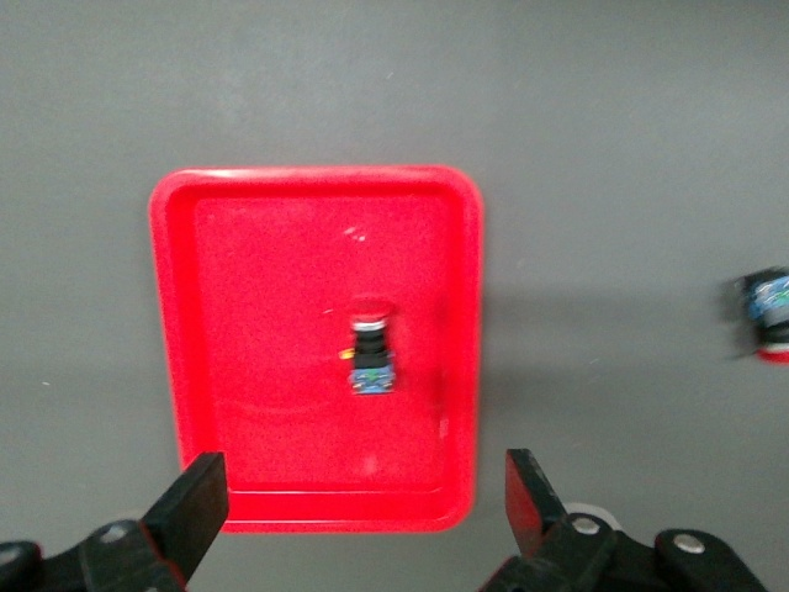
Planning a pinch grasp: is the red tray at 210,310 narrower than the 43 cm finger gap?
yes
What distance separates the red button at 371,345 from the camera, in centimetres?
approx. 40.5 cm
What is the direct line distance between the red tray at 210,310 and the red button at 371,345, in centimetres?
approx. 14.8 cm
